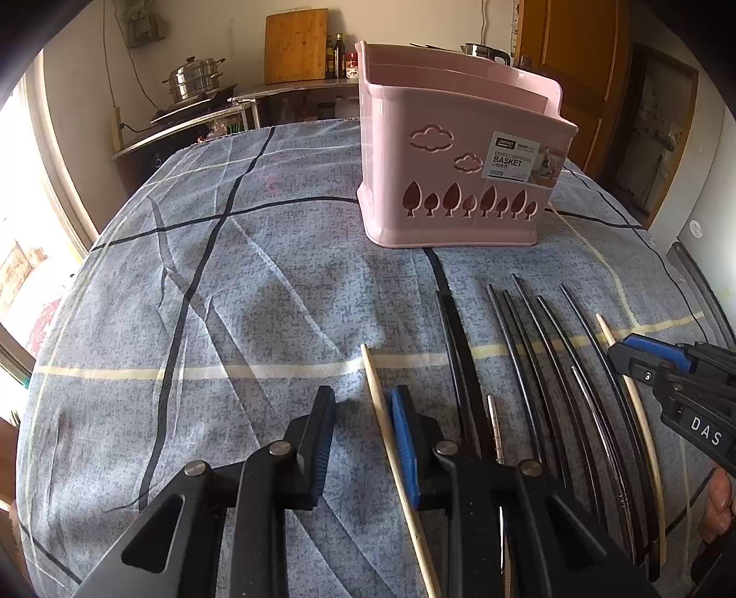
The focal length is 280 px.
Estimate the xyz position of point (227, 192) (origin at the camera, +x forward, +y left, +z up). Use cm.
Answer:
(24.3, 14.0, 13.2)

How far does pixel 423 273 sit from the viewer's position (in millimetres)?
174

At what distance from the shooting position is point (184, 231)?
208mm

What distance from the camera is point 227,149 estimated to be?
1.119ft

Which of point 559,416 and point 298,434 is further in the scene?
point 559,416

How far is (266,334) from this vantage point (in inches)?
5.74

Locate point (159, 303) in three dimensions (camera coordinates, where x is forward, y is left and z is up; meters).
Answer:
(0.159, 0.143, 0.013)

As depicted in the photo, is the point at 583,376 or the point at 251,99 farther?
the point at 251,99

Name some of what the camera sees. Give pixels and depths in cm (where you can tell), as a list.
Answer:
- blue checked cloth (229,285): 16.6 cm
- pink chopstick basket (456,157): 14.3 cm
- steel pot (195,78)

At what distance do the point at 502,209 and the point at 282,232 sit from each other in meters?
0.165

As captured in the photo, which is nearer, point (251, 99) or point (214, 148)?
point (214, 148)

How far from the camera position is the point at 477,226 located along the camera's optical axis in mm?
188

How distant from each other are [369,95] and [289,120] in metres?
1.390

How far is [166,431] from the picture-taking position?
0.365 feet

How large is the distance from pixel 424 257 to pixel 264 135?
0.375 meters

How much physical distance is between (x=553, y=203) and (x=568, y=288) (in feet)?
0.483

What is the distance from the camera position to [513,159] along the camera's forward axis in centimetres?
14.2

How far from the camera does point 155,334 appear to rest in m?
0.145
